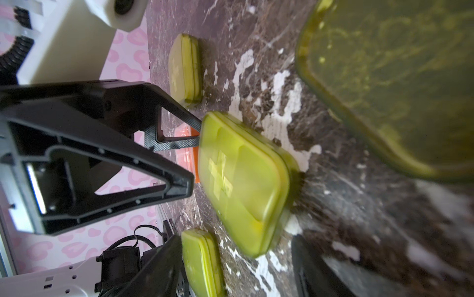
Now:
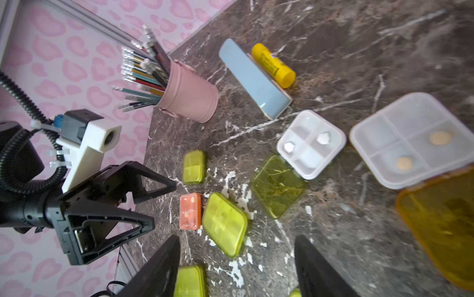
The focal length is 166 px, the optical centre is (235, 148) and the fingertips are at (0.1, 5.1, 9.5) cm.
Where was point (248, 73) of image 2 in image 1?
out of view
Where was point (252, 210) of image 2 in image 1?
[306, 147]
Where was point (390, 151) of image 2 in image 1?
out of view
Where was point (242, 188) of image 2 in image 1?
[273, 88]
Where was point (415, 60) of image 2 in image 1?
out of view
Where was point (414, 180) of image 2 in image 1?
out of view
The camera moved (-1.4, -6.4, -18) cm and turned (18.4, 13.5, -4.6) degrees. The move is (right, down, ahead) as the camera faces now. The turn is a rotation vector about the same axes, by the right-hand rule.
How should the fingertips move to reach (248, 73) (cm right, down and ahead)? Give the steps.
In image 1: out of view, so can't triangulate
Depth by eye ~ 24.6 cm
Right of the camera ~ 2.0 cm
Down from the camera ~ -10.5 cm
Offset = (right, down, depth) - fingertips = (2.0, -10.5, 24.6) - (0.1, 5.1, 9.5) = (1.9, -15.6, 15.1) cm
Between the fingers? no
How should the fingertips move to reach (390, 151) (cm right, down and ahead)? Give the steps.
In image 1: out of view, so can't triangulate
Depth by eye ~ 15.6 cm
Right of the camera = (x - centre x) * depth / focal length = (390 - 235) * 15.6 / 166 = 14.6 cm
Down from the camera = (y - centre y) * depth / focal length = (151 - 148) * 15.6 / 166 = 0.3 cm
Offset = (right, down, depth) - fingertips = (14.6, 0.3, 15.6) - (0.1, 5.1, 9.5) = (14.5, -4.8, 6.1) cm
Between the fingers? no
